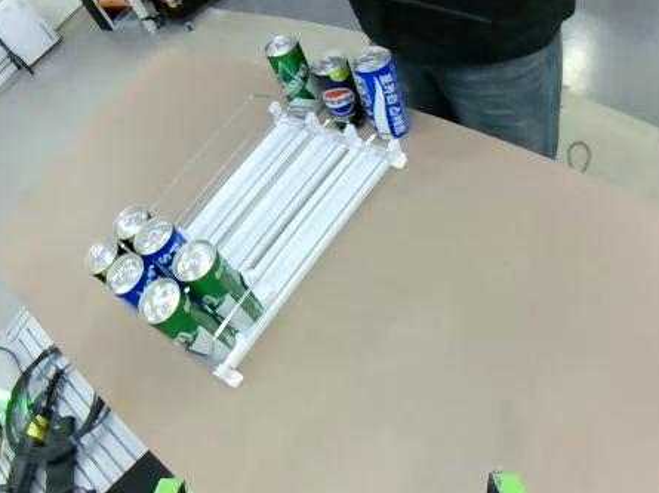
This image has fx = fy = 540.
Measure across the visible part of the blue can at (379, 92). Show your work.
Physical size ≈ 5.3 cm
Endpoints: (361, 98), (400, 87)
Size in the image = sqrt((400 - 361)^2 + (98 - 87)^2) = 41 px
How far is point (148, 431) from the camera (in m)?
0.643
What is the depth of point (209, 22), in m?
2.706
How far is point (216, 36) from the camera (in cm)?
259.8
